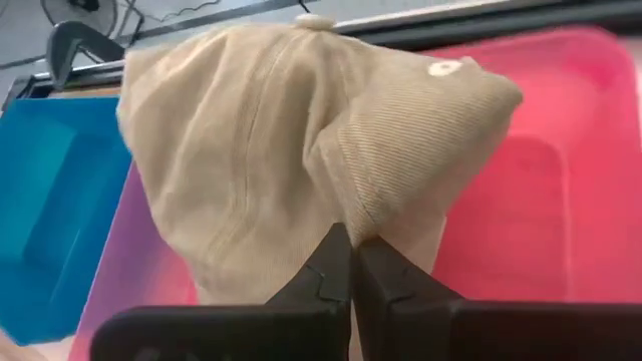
camera to the spot at (111, 228) distance pls
Report lengths in m. 0.230
Could you check which is nearer to the camera, the spot at (605, 207) or the spot at (350, 92)? spot at (350, 92)
Along the viewing direction, how far away is the spot at (439, 146)? Report lengths in m. 0.089
depth check: the spot at (394, 57) vs the spot at (164, 101), which is farther spot at (164, 101)
what depth is the spot at (403, 71) at
Report lengths in m. 0.105
